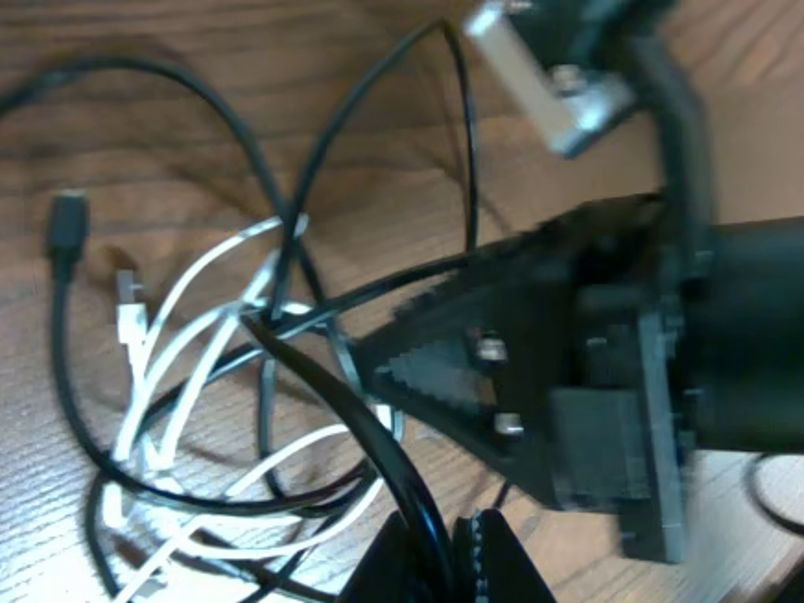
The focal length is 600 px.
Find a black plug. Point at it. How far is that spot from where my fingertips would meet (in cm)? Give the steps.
Where the fingertips would meet: at (443, 545), depth ~ 9.5 cm
Black plug: at (69, 205), depth ~ 20.8 cm
Forward = object depth - fingertip depth = 20.8 - 9.5 = 11.3 cm
Right of the fingertips ~ -13.2 cm
Down from the fingertips ~ -7.8 cm
Total distance = sqrt(forward**2 + right**2 + down**2) = sqrt(11.3**2 + (-13.2)**2 + (-7.8)**2) = 19.0 cm
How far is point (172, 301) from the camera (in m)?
0.23
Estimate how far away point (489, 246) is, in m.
0.28
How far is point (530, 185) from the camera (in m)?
0.32
